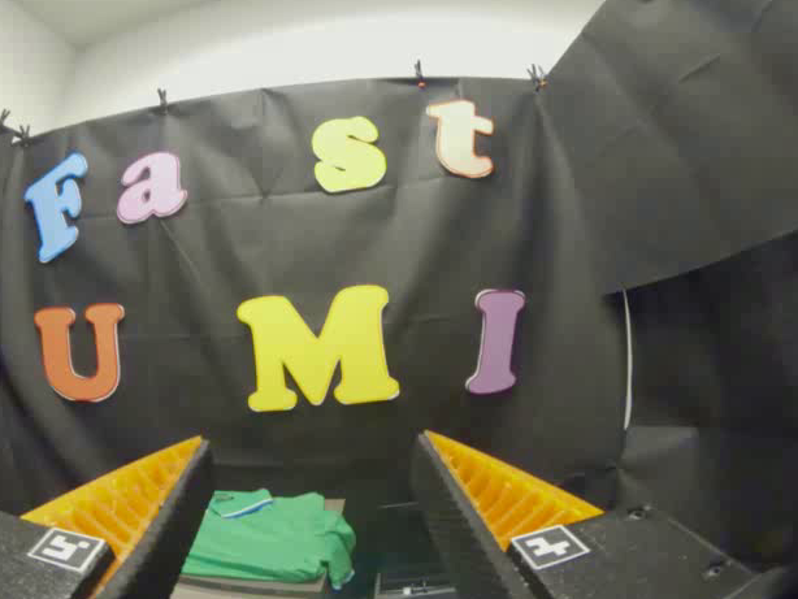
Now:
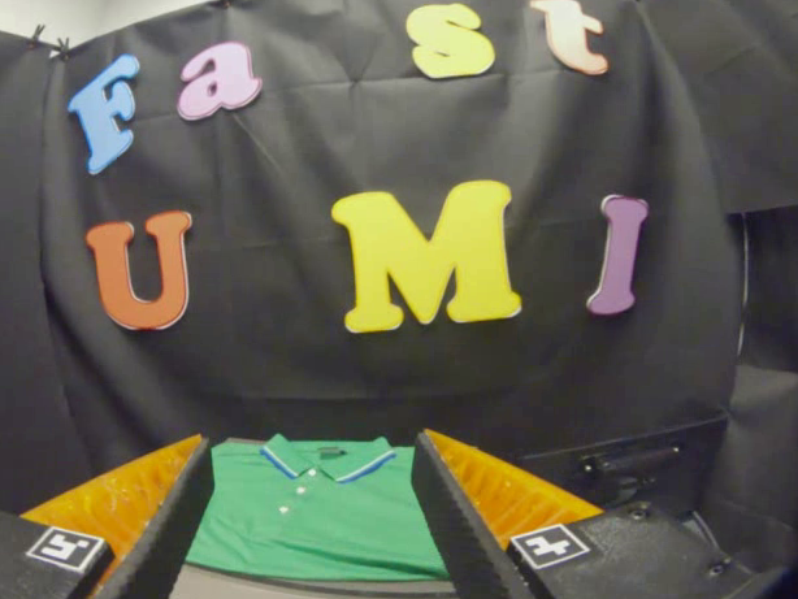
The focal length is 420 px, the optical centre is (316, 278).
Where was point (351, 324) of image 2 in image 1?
[253, 404]
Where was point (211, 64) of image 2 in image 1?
[147, 171]
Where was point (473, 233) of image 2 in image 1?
[356, 330]
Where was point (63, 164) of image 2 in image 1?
[17, 248]
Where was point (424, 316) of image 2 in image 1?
[314, 399]
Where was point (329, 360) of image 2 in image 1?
[236, 433]
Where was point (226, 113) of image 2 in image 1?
[156, 220]
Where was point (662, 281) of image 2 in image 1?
[541, 360]
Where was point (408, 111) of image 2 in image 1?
[307, 222]
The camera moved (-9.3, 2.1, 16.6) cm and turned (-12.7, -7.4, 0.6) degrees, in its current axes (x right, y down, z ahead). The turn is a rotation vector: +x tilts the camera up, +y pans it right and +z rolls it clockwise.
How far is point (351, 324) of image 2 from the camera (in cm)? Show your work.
Same point in image 1: (253, 404)
Lens distortion: too large to triangulate
Depth by eye ≈ 85.2 cm
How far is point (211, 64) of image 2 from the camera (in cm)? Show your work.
Same point in image 1: (147, 171)
Lens distortion: too large to triangulate
Depth by eye ≈ 93.0 cm
